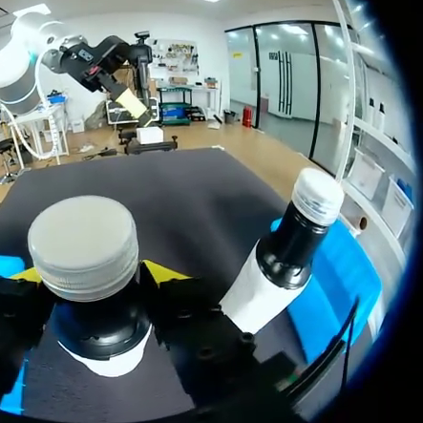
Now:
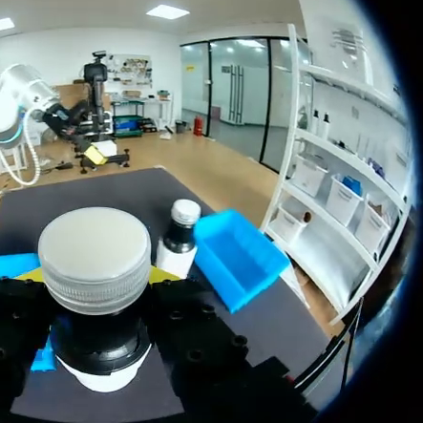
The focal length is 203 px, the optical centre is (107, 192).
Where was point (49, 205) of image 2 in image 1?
[72, 187]
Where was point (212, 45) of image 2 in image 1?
[257, 31]
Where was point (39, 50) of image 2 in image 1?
hidden
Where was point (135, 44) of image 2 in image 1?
[178, 29]
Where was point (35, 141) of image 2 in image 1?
[79, 128]
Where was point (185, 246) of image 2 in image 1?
[299, 273]
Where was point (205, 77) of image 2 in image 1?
[253, 65]
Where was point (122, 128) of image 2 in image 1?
[169, 115]
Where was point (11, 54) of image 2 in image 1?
hidden
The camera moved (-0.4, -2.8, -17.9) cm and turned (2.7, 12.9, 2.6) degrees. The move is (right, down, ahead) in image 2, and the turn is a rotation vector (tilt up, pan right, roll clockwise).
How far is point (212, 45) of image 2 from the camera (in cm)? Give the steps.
In image 1: (257, 31)
Lens distortion: too large to triangulate
Depth by eye ≈ 306.5 cm
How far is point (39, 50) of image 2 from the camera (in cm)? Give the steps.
In image 1: hidden, so can't triangulate
Depth by eye ≈ 324.6 cm
